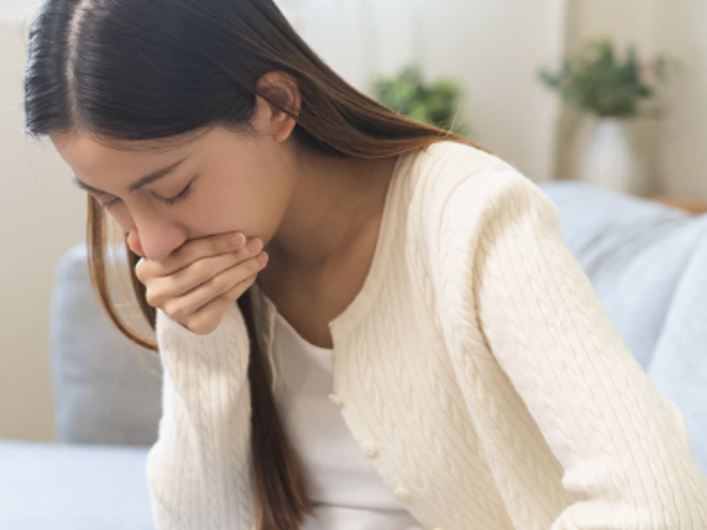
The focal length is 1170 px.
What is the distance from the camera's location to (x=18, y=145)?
259 cm

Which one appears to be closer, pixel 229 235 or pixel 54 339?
pixel 229 235

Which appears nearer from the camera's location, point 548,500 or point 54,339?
point 548,500

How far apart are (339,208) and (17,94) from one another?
176cm

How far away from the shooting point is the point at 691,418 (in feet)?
4.07

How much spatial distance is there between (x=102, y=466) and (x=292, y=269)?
944mm

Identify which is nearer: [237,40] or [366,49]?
[237,40]

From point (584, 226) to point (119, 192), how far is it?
1073 millimetres

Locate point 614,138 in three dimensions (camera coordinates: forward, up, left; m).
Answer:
(2.56, 0.27, -0.56)

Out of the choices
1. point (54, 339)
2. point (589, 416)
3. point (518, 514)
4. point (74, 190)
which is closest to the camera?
point (589, 416)

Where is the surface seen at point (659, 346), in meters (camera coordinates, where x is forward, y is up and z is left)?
(1.39, -0.10, -0.36)

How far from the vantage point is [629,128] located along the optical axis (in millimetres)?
2676

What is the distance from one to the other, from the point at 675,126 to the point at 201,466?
1.86m

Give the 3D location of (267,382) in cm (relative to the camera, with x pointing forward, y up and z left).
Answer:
(109, -11, 8)

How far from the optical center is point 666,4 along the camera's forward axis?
8.86 feet

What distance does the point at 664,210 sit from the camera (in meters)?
1.77

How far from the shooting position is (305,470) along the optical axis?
1110mm

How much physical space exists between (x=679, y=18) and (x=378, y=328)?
73.5 inches

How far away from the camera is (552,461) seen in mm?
962

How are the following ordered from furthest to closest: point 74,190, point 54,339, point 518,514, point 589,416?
point 74,190
point 54,339
point 518,514
point 589,416

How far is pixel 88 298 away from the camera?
199 centimetres

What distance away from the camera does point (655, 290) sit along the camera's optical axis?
149 centimetres

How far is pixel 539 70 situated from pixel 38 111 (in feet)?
6.43
